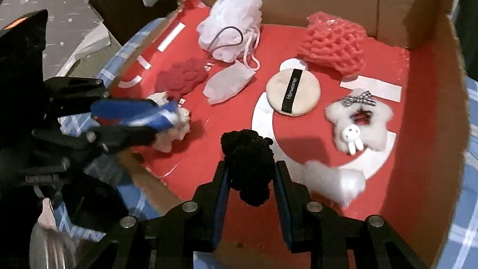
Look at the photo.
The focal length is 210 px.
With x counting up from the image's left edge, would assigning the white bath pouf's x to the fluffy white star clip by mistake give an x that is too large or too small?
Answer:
too small
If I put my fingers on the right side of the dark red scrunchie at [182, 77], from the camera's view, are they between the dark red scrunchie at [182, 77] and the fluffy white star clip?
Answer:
yes
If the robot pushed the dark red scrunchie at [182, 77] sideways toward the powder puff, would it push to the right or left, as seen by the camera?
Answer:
right
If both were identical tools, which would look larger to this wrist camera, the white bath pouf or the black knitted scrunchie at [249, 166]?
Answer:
the black knitted scrunchie
